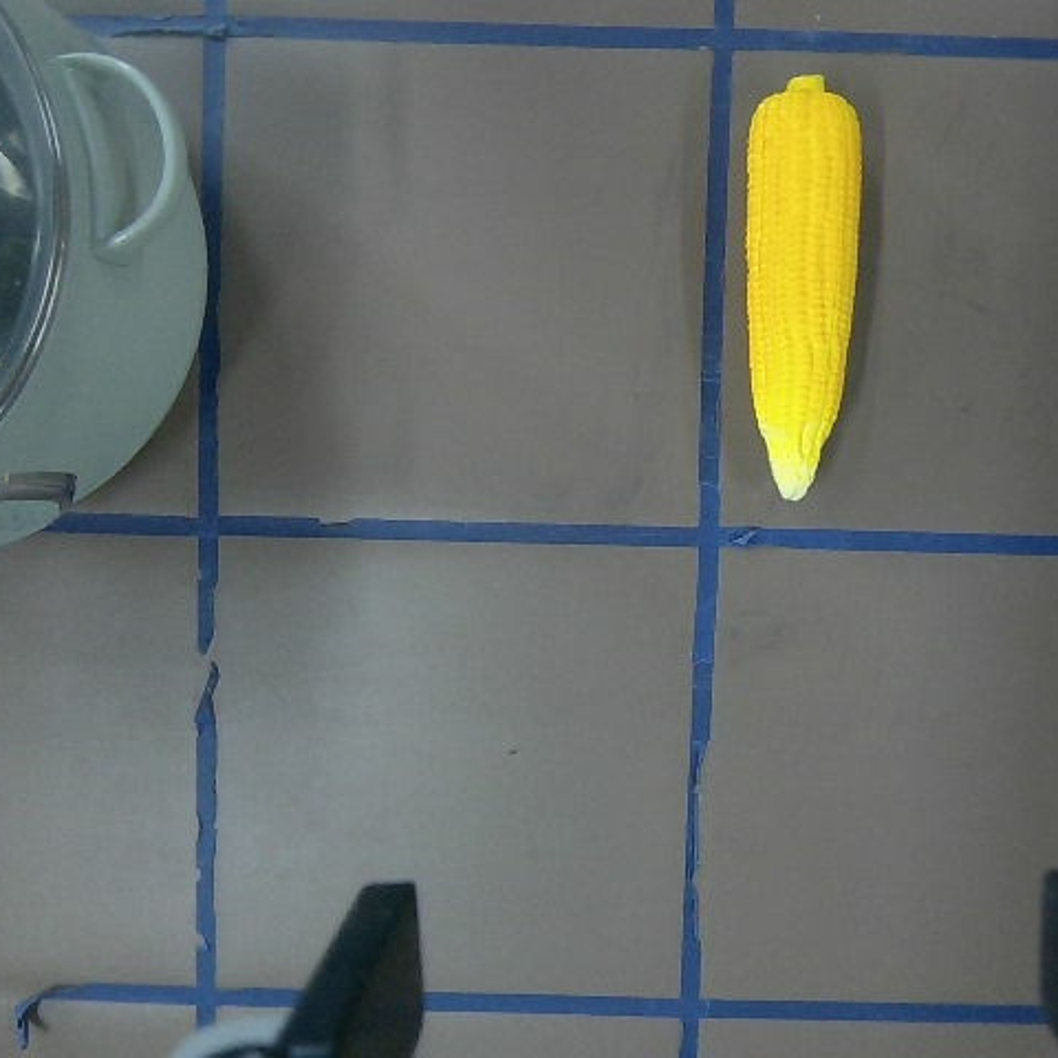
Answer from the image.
- width of the corn in scene: 5 centimeters
- the corn estimated length: 19 centimeters
- far object the corn vs the pot: the corn
- line length the pot at 73,252 to the corn at 803,148: 29 centimeters
